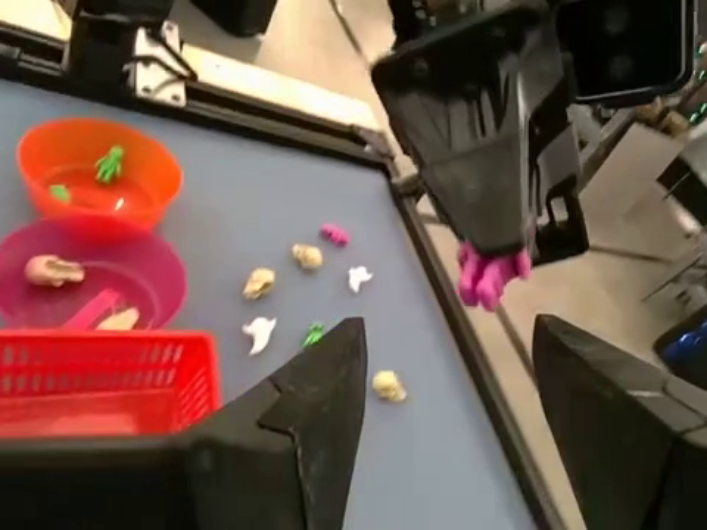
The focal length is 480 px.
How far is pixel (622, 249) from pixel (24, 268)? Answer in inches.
133.6 inches.
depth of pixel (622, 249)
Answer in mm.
3064 millimetres.
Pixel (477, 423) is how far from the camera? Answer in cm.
46.8 centimetres.
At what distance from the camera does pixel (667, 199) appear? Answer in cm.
369.6 centimetres.
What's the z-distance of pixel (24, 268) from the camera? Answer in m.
0.358 metres.
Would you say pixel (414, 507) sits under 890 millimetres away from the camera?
Yep.
